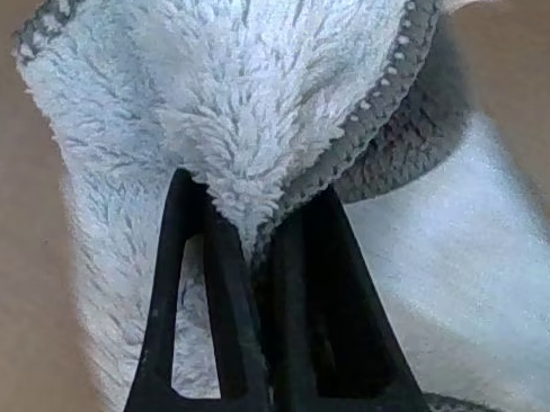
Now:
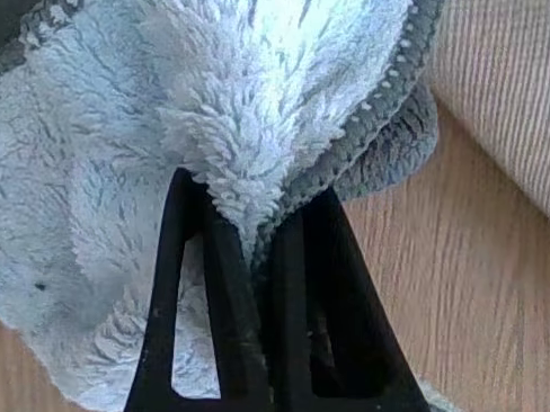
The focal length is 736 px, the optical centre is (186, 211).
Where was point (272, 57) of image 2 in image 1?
moved
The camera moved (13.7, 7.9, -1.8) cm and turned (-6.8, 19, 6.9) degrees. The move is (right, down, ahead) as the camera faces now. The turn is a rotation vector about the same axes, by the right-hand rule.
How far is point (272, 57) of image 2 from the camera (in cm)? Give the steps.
Match in image 1: it moved, so can't triangulate
Estimated depth ~ 9.8 cm
